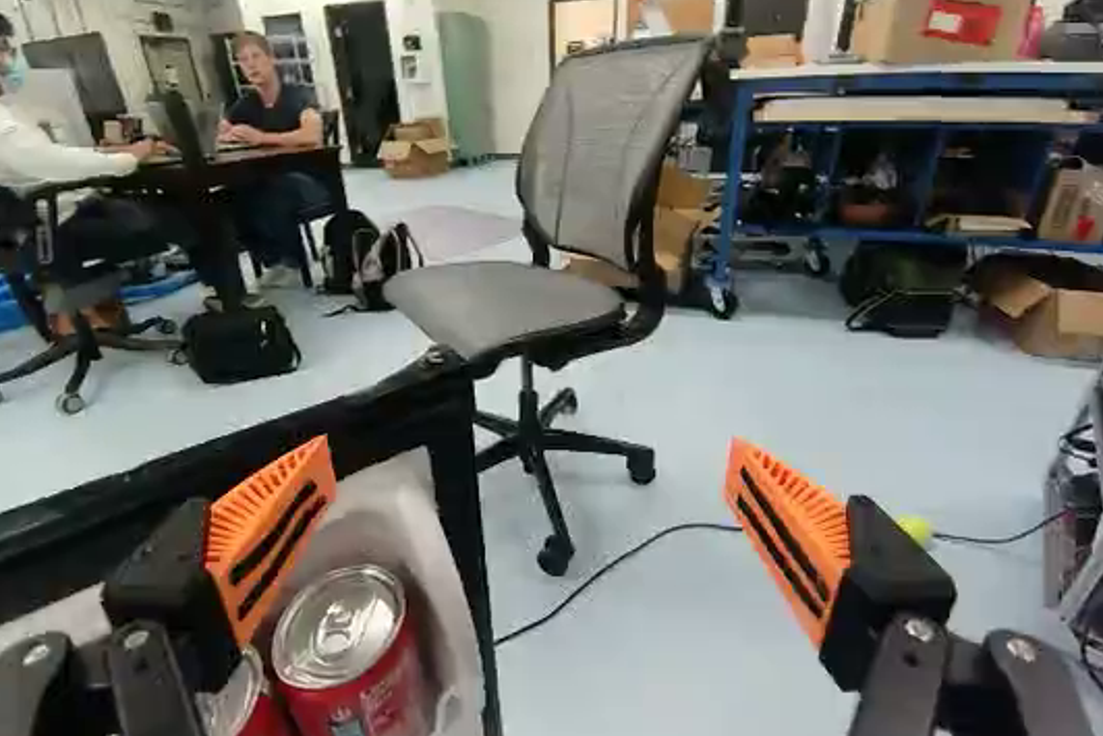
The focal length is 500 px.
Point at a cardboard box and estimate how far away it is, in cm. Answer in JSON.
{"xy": [1083, 193], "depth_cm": 172.5}
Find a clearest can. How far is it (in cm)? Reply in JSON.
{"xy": [347, 656], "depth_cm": 19.7}
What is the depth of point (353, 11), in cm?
635.1
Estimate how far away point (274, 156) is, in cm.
208.4
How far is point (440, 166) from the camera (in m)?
6.573
